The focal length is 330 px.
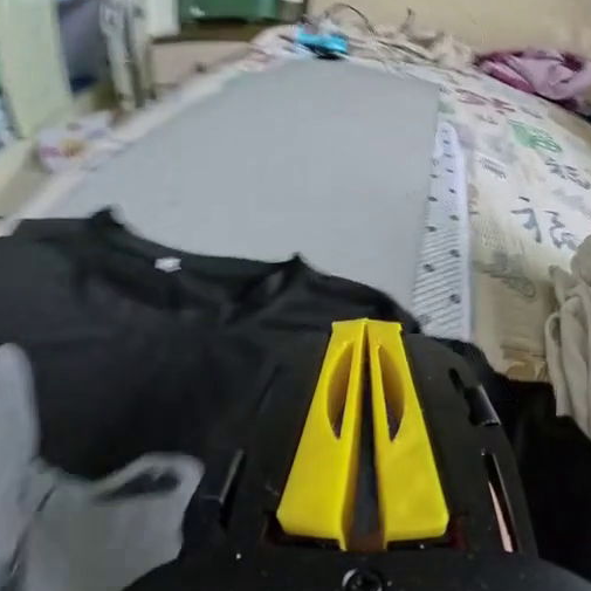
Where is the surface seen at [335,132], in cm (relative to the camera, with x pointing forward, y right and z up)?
(53.1, 5.9, 28.2)

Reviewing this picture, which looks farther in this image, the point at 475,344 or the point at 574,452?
the point at 475,344

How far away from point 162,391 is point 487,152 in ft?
2.24

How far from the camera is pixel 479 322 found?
279 mm

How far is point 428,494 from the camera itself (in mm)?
54

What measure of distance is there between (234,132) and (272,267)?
1.131 feet

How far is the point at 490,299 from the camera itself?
11.75 inches

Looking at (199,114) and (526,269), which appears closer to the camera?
(526,269)

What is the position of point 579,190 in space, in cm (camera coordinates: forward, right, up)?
(49.6, 57.8, 24.3)

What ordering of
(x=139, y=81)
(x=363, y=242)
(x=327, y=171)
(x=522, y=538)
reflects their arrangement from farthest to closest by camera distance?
(x=139, y=81) > (x=327, y=171) > (x=363, y=242) > (x=522, y=538)

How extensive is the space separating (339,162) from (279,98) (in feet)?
1.03

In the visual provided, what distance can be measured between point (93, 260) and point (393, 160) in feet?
1.41

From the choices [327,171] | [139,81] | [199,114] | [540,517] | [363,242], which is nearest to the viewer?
[540,517]

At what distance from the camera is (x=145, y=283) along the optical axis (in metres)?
0.29

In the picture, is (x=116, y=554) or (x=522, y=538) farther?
(x=116, y=554)

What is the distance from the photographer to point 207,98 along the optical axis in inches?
26.08

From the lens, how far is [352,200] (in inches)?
15.60

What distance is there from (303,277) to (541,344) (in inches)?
9.63

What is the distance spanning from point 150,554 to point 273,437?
0.596 feet

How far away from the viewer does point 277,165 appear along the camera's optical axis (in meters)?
0.45

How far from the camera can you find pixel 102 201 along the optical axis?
407 mm

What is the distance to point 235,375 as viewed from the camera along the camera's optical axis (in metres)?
0.24

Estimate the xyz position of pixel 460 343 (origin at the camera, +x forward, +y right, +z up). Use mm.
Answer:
(242, 135, -38)
